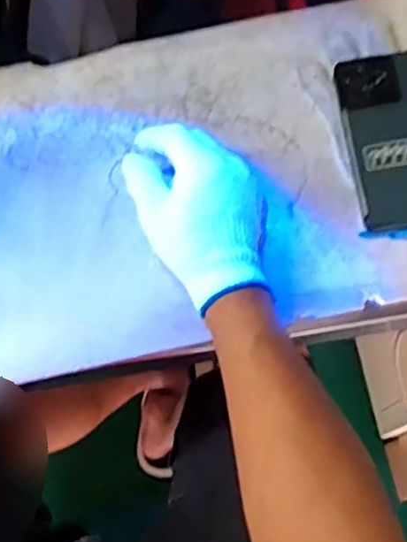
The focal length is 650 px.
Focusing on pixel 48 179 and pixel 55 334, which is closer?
pixel 55 334

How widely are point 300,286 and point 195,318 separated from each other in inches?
3.64

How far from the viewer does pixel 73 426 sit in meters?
0.941

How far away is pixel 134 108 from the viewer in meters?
0.613

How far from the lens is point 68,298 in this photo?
547mm

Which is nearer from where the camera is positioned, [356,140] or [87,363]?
[87,363]

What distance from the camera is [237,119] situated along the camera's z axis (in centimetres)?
61.0

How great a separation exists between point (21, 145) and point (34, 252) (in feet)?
0.350

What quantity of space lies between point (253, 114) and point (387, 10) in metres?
0.164

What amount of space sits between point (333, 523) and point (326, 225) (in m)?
0.252

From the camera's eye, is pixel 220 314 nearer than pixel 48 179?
Yes

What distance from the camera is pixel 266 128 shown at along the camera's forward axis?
1.976 ft

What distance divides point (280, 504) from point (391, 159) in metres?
0.303

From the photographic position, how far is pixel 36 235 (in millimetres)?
571

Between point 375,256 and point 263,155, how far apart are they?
13.5 cm

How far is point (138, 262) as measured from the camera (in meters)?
0.555

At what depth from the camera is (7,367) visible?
52.8 cm

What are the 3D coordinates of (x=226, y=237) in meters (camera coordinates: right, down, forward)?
(0.017, -0.025, 0.495)

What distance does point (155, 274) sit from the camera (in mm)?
552

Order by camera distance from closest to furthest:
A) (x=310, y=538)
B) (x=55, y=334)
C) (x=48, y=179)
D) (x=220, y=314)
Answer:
(x=310, y=538) < (x=220, y=314) < (x=55, y=334) < (x=48, y=179)

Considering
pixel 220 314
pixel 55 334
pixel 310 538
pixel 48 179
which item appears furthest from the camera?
pixel 48 179

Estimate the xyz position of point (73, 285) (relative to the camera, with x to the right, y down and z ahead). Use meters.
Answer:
(-0.110, 0.012, 0.551)

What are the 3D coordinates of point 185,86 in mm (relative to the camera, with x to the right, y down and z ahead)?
(-17, -173, 622)
